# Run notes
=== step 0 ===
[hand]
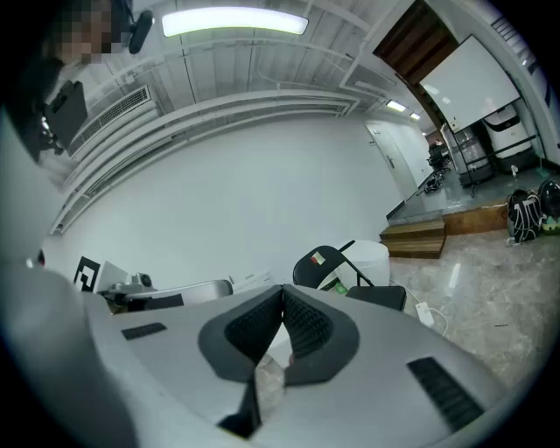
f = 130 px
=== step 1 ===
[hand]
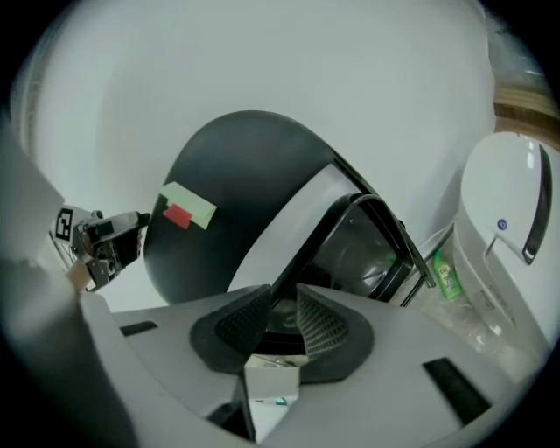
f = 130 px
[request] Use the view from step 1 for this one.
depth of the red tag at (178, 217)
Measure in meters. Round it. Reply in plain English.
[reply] The distance between the camera and the red tag at (178, 217) comes out to 0.2 m.
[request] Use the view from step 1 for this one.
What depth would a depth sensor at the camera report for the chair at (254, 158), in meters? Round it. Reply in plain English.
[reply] The chair at (254, 158) lies at roughly 0.2 m from the camera.
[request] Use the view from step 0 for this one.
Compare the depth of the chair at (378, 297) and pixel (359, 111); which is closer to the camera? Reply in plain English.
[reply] Between the chair at (378, 297) and pixel (359, 111), the one closer to the camera is the chair at (378, 297).
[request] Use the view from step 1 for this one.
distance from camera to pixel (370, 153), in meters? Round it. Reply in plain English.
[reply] The estimated depth of pixel (370, 153) from the camera is 0.2 m.
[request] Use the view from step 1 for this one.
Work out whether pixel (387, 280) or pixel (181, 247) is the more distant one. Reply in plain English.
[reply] Of pixel (387, 280) and pixel (181, 247), the one with the larger depth is pixel (387, 280).
